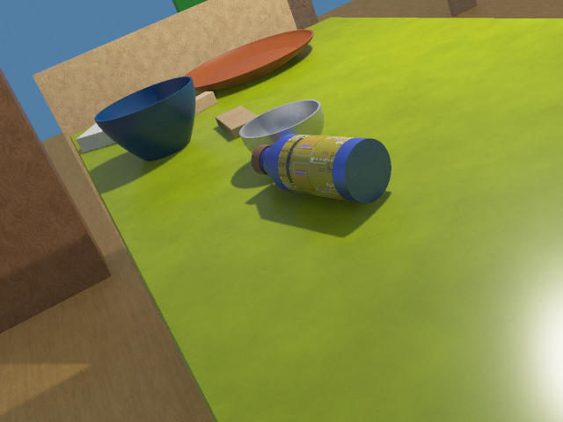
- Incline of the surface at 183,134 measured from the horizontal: 58 deg
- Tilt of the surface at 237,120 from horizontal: 1 deg
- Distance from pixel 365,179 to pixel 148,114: 0.387 m
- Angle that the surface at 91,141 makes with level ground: 90 deg
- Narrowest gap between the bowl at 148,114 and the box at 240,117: 0.031 m
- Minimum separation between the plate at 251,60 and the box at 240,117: 0.144 m
